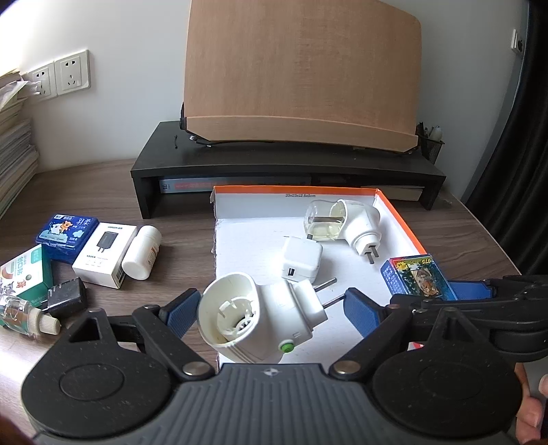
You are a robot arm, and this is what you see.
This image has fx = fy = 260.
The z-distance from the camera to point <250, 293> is 141 mm.
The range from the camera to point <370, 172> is 337 mm.
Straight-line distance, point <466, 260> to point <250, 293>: 367 mm.
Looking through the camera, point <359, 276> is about 276 mm away.
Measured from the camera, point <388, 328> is 80 mm away.
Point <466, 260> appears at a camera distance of 319 mm.
